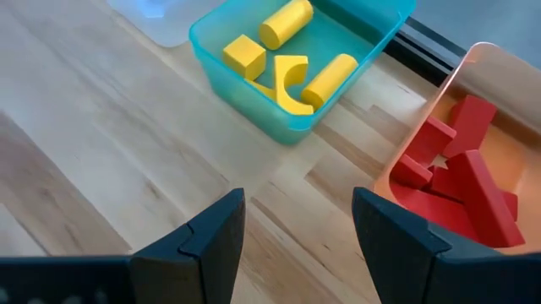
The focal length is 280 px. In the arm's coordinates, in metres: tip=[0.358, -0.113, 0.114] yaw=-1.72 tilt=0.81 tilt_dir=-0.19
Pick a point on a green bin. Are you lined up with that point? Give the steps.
Green bin: at (372, 21)
Going straight down, the gripper lands at: (281, 243)
Offset right in the picture ~ 0.099 m
Offset up in the picture ~ 0.230 m
Picture right, in the arm's axes = (cos(yaw), sin(yaw)) = (cos(-1.72), sin(-1.72)) = (-0.149, -0.989)
Picture up, in the arm's axes = (-sin(yaw), cos(yaw)) = (0.989, -0.149)
Move = offset right * picture right + offset up * picture up = 0.099 * (-0.149, -0.989) + 0.230 * (0.989, -0.149) = (0.213, -0.132) m
New position = tip + move = (0.358, -0.113) + (0.213, -0.132) = (0.571, -0.245) m
Length of the move = sqrt(0.213**2 + (-0.132)**2) = 0.251 m
Lined up (within 0.02 m)? 0.251 >= 0.02, so no
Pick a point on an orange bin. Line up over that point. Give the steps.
Orange bin: at (499, 62)
Going straight down, the gripper lands at: (281, 243)
Offset right in the picture ~ 0.191 m
Offset up in the picture ~ 0.148 m
Picture right, in the arm's axes = (cos(yaw), sin(yaw)) = (cos(-1.72), sin(-1.72)) = (-0.149, -0.989)
Picture up, in the arm's axes = (-sin(yaw), cos(yaw)) = (0.989, -0.149)
Move = offset right * picture right + offset up * picture up = 0.191 * (-0.149, -0.989) + 0.148 * (0.989, -0.149) = (0.118, -0.211) m
New position = tip + move = (0.358, -0.113) + (0.118, -0.211) = (0.476, -0.324) m
Length of the move = sqrt(0.118**2 + (-0.211)**2) = 0.242 m
Lined up to begin with (within 0.02 m)? 0.242 >= 0.02, so no
